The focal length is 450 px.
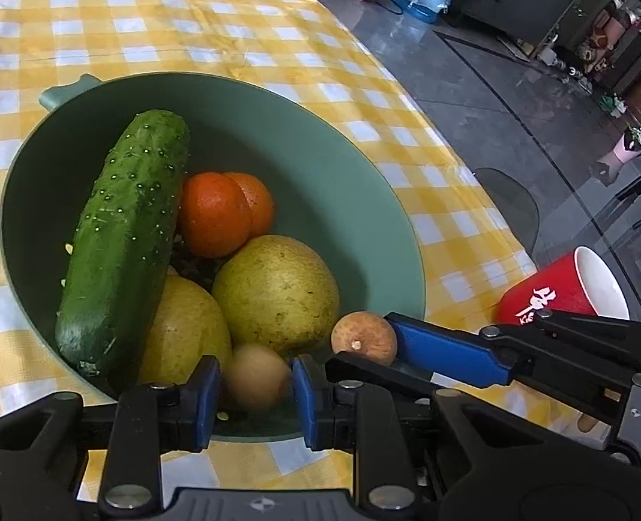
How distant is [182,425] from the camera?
0.094 metres

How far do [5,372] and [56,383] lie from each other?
0.027 m

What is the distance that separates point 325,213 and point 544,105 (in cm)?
271.5

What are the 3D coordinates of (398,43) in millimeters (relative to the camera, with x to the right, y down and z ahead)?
(364, -938, 1777)

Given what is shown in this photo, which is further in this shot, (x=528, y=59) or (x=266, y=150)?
(x=528, y=59)

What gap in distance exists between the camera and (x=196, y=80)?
0.752 ft

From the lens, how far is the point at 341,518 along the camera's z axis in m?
0.057

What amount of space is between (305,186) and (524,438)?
0.219 metres

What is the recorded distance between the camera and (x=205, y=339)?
17.1 centimetres

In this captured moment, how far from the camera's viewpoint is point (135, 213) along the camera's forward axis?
0.151m

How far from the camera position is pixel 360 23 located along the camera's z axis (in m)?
1.721

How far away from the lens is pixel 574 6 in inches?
107.89

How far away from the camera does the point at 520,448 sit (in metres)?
0.071

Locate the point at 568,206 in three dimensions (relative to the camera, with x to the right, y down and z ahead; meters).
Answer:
(1.071, -0.228, 1.707)

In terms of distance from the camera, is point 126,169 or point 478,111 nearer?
point 126,169

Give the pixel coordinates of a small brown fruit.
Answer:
(257, 377)

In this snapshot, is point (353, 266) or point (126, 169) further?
point (353, 266)

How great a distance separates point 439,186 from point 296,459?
0.973 ft
